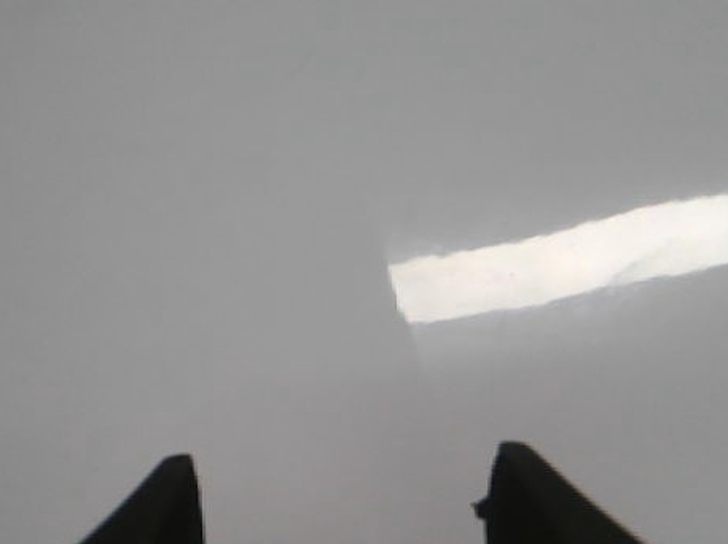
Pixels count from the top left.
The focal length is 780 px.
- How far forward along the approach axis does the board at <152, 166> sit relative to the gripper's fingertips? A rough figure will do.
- 10 in
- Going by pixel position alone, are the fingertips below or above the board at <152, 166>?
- below
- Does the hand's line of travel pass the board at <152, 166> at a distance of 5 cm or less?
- nope
